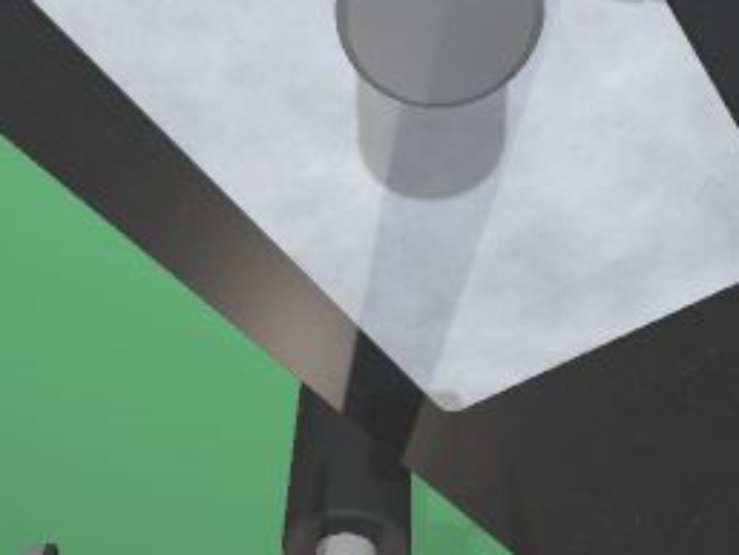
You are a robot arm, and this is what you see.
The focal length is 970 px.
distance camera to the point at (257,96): 46 cm.
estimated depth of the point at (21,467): 191 cm.
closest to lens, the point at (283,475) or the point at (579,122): The point at (579,122).
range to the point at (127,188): 50 cm.
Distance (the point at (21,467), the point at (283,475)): 52 cm.
